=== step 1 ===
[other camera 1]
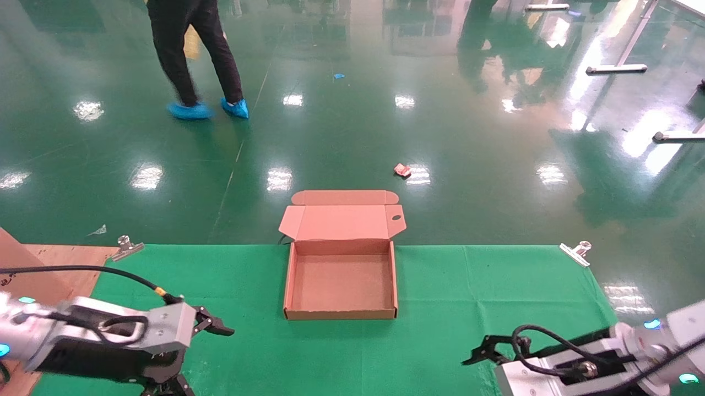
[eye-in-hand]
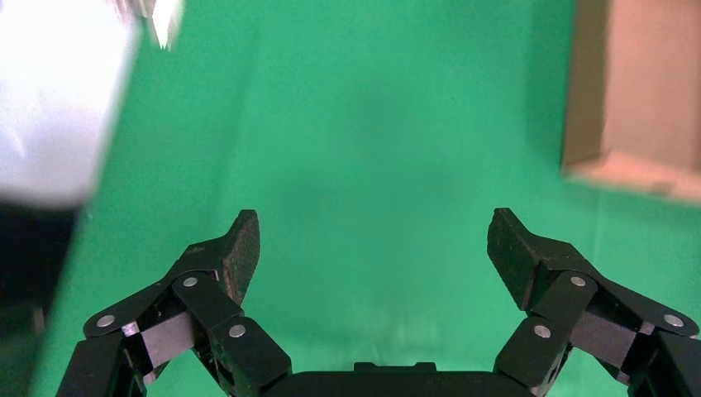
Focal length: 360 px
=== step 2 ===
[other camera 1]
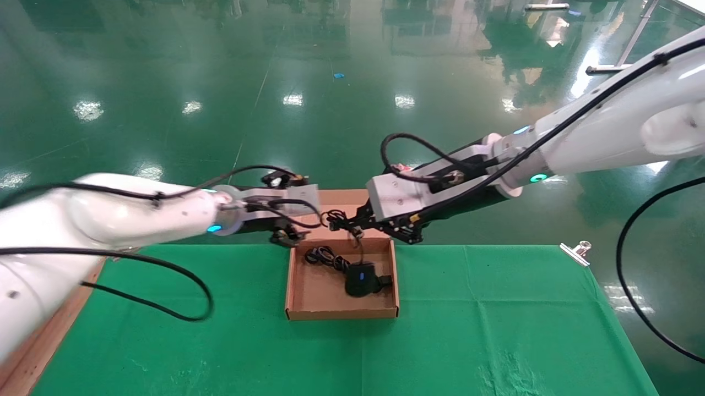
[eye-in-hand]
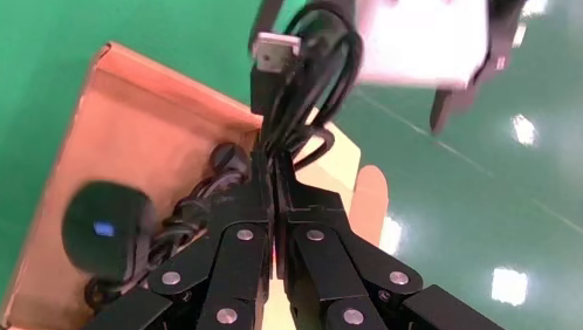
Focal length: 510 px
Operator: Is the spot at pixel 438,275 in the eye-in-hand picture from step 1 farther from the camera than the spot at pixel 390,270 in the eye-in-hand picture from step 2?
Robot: Yes.
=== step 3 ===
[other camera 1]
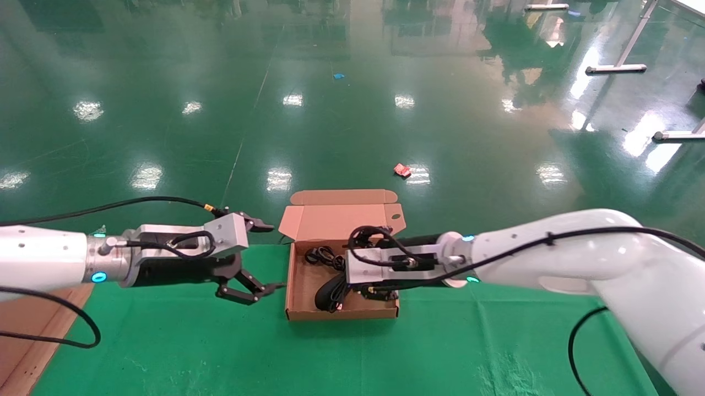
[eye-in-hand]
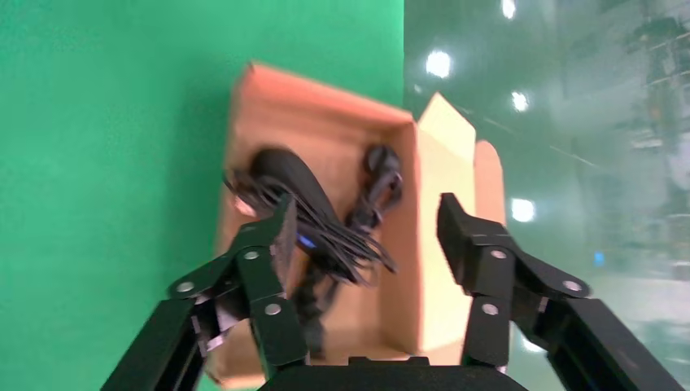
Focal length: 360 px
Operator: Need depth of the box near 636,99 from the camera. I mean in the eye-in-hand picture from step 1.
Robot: Approximately 33.0 cm.
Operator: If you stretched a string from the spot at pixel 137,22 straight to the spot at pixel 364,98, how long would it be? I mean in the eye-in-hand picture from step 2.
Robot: Approximately 30.5 cm.
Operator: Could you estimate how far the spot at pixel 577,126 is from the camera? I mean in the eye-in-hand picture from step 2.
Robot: Approximately 102.2 cm.
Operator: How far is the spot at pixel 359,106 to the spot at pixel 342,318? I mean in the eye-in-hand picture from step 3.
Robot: Approximately 19.6 cm.
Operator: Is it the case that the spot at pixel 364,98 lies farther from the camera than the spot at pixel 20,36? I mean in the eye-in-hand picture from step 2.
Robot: Yes.
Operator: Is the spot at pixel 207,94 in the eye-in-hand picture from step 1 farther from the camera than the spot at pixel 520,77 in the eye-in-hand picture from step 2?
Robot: No.
